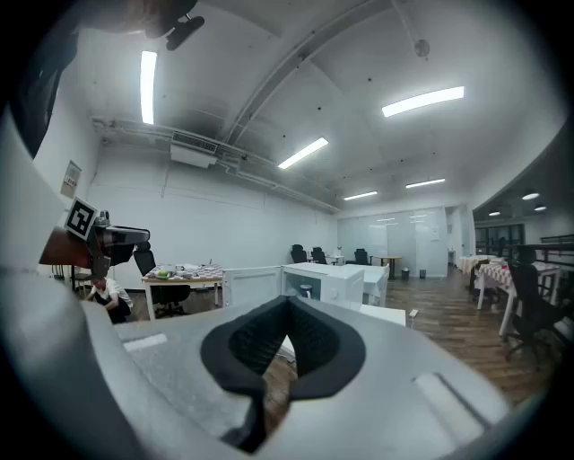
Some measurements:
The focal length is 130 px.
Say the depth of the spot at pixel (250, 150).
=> Somewhere near 11.7 feet.
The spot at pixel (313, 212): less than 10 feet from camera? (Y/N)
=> N
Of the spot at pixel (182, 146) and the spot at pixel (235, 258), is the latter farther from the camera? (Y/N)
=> Y
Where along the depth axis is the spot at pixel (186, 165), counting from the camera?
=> Maybe 9.1 feet.
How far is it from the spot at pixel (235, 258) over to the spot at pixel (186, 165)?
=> Somewhere around 9.0 feet.
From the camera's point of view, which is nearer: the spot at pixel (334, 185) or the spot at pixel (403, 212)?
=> The spot at pixel (403, 212) is in front.
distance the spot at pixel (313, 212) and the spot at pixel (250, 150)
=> Looks like 11.4 feet.
